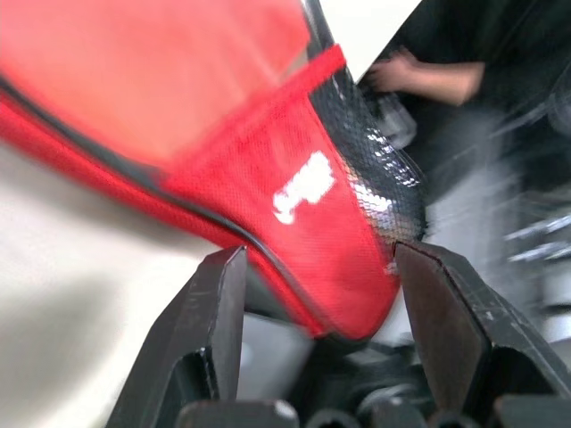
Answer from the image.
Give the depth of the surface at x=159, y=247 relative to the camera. about 128 millimeters
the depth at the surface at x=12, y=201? about 105 millimeters
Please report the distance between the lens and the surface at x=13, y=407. about 105 millimeters
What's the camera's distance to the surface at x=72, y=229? about 116 millimeters
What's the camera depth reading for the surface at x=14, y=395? about 105 millimeters
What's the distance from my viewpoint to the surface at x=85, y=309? about 120 millimeters
